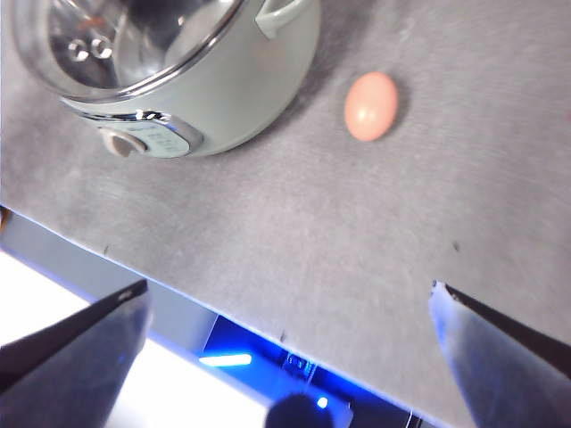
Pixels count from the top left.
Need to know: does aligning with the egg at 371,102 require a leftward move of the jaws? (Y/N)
N
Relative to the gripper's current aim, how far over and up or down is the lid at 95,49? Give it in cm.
left by 19.7 cm, up by 7.9 cm
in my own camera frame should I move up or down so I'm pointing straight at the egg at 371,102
up
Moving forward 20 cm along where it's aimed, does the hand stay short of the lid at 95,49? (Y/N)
Y
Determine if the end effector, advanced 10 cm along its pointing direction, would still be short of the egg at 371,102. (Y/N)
Y
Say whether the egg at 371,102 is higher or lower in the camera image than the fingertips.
higher
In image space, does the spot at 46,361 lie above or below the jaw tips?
below
